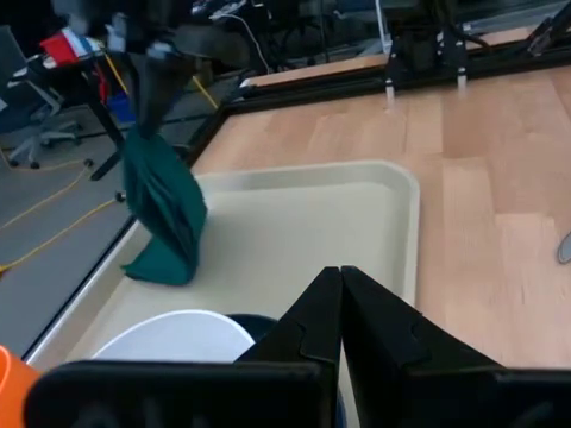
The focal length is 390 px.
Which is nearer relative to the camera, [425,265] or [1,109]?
[425,265]

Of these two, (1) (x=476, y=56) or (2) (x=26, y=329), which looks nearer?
(1) (x=476, y=56)

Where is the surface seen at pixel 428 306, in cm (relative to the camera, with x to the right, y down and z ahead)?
(12.0, 7.7, 31.9)

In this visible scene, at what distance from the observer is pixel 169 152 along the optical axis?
1.290 feet

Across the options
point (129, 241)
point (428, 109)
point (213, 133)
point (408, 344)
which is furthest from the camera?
point (213, 133)

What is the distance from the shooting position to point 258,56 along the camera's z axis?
7.064ft

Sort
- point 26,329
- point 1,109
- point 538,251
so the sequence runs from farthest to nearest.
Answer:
point 1,109 > point 26,329 > point 538,251

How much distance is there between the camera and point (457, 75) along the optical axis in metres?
0.582

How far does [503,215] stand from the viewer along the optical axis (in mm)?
370

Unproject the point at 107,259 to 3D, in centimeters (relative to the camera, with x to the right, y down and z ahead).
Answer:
(-21.5, 5.6, 46.8)

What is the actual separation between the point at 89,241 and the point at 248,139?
199.4 centimetres

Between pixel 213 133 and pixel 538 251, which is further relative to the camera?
pixel 213 133

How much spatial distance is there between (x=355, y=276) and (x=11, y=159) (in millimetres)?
4629

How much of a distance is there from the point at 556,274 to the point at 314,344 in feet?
1.070

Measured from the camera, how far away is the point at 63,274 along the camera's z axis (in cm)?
210.9

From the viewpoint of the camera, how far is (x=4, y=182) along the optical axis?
3.544m

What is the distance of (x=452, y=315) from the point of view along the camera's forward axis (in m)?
0.306

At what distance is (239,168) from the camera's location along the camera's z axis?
0.593m

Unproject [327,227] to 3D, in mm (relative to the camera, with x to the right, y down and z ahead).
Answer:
(47, 15, 429)

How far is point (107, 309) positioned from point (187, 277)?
0.324ft

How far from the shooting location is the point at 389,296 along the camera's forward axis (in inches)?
3.27

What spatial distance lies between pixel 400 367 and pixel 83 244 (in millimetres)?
2554

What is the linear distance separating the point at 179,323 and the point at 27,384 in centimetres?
12.3
